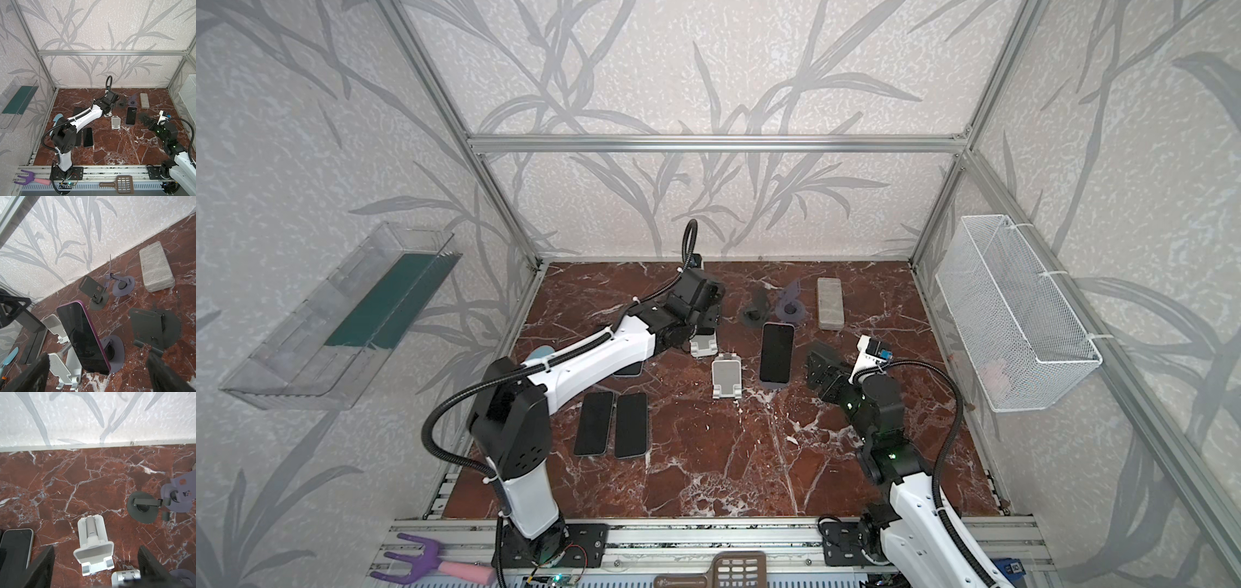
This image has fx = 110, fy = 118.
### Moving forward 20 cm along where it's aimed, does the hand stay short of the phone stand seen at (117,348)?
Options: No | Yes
No

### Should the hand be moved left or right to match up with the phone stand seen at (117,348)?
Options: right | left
right

